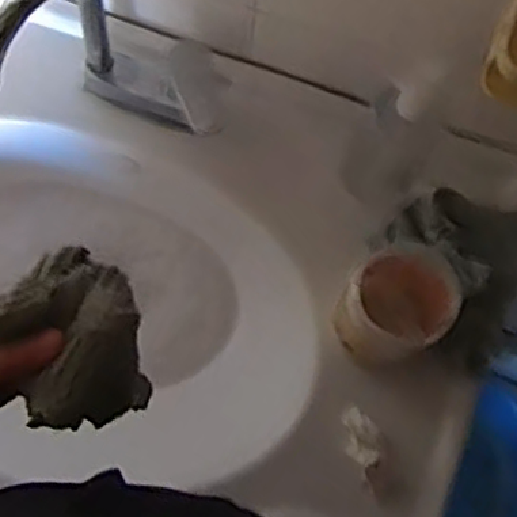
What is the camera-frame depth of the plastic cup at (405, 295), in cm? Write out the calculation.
Edges: (338, 339), (452, 267)
Real span across the line of sight: about 11.7 cm
Span in pixels = sqrt((452 - 338)^2 + (339 - 267)^2) = 135 px
Focal length: about 830 px
Distance = focal length * real span / span in pixels = 830 * 11.7 / 135 = 71.9 cm
